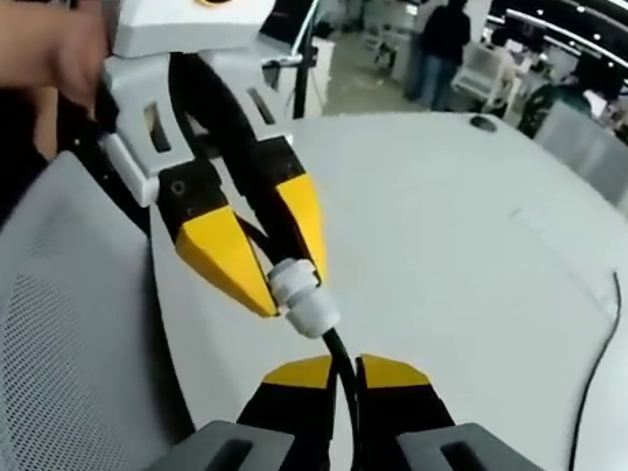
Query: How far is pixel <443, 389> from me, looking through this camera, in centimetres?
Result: 23.8 centimetres
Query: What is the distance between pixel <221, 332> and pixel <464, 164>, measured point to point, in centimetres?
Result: 59.1 centimetres
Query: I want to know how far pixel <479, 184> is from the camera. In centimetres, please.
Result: 52.1 centimetres
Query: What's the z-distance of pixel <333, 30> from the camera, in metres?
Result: 4.178 metres
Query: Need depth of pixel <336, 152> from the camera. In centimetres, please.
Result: 54.0 centimetres
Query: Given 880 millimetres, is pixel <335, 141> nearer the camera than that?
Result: Yes
